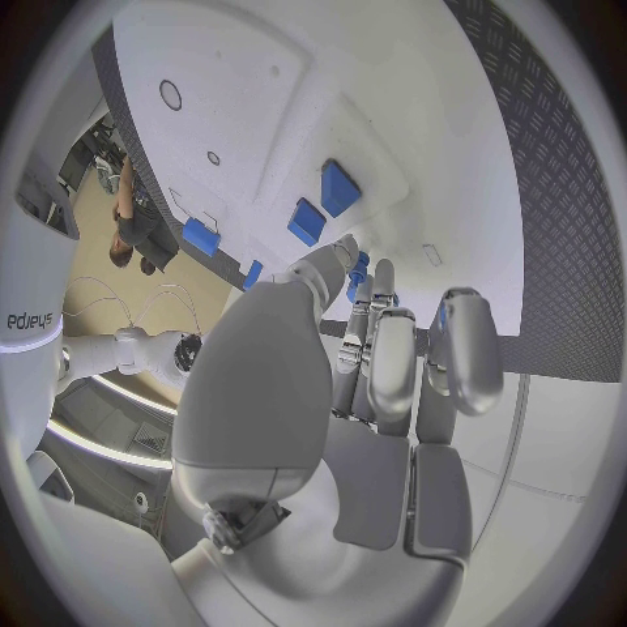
1. Could you tell me the width of the blue block near (307, 222)? Tell me briefly.
Somewhere near 2.0 cm.
